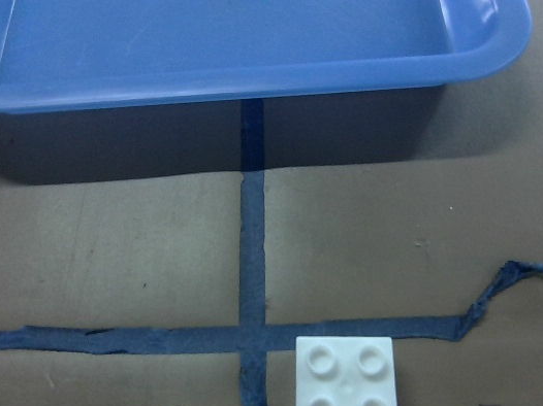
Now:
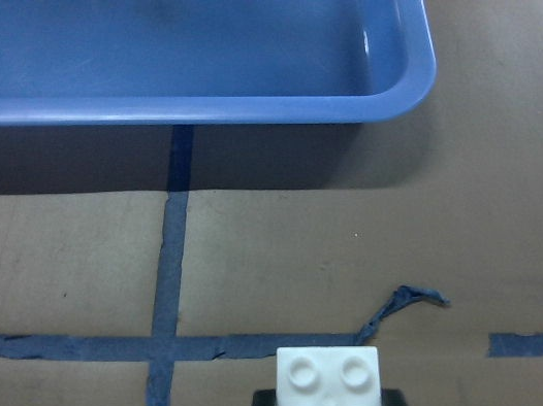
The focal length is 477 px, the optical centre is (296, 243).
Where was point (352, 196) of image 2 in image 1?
[442, 166]
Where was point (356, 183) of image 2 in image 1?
[445, 152]
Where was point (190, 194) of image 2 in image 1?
[266, 173]
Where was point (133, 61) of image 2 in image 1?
[194, 37]
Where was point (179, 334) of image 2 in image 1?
[268, 322]
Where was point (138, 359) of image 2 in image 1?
[228, 350]
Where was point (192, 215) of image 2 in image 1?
[271, 195]
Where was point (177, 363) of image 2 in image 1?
[269, 353]
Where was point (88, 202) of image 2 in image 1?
[160, 187]
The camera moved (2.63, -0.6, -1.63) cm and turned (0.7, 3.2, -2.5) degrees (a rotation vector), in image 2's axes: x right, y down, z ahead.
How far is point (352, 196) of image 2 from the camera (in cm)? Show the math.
Match in image 1: (442, 166)
Lens distortion: small
Corrected for the turn = (442, 166) rotated by (-0.7, -3.2, 2.5) degrees = (416, 179)
Shift in x = 416 - 352 = 64 px
Pixels from centre = 416 - 296 = 120 px
Depth = (focal length * move right - pixels from centre * move ahead) / shift = (477 * 2.63 - 120 * (-1.63)) / 64 = (1254.51 - (-195.6)) / 64 = 1450.11 / 64 = 22.7 cm
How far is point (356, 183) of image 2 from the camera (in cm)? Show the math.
Match in image 1: (445, 152)
Lens distortion: small
Corrected for the turn = (445, 152) rotated by (-0.7, -3.2, 2.5) degrees = (420, 165)
Shift in x = 420 - 356 = 64 px
Pixels from centre = 420 - 296 = 124 px
Depth = (focal length * move right - pixels from centre * move ahead) / shift = (477 * 2.63 - 124 * (-1.63)) / 64 = (1254.51 - (-202.12)) / 64 = 1456.63 / 64 = 22.8 cm
